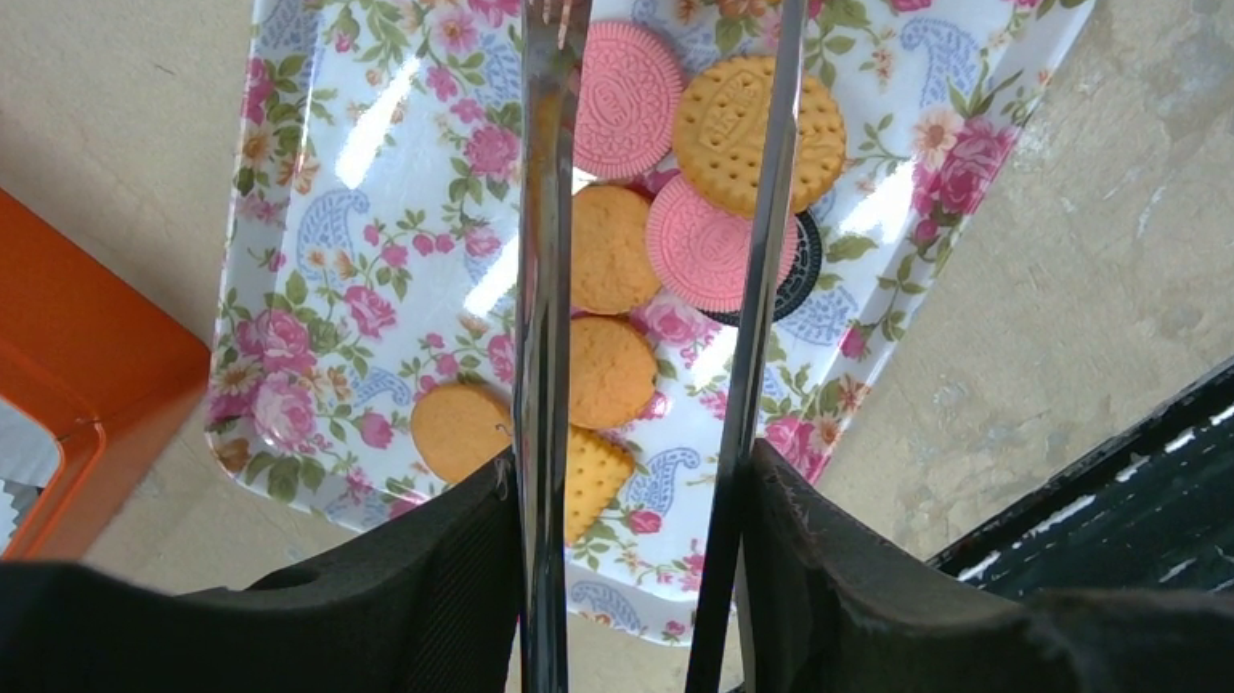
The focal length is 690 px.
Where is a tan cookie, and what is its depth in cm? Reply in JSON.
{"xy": [615, 284], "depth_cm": 22.2}
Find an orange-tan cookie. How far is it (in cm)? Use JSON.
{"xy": [610, 352], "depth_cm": 23.3}
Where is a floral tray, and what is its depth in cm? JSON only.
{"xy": [374, 201], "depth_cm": 22.7}
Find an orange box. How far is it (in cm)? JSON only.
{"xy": [100, 364], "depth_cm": 22.5}
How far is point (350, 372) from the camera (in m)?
0.255
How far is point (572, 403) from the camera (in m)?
0.241
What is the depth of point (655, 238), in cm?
20.2
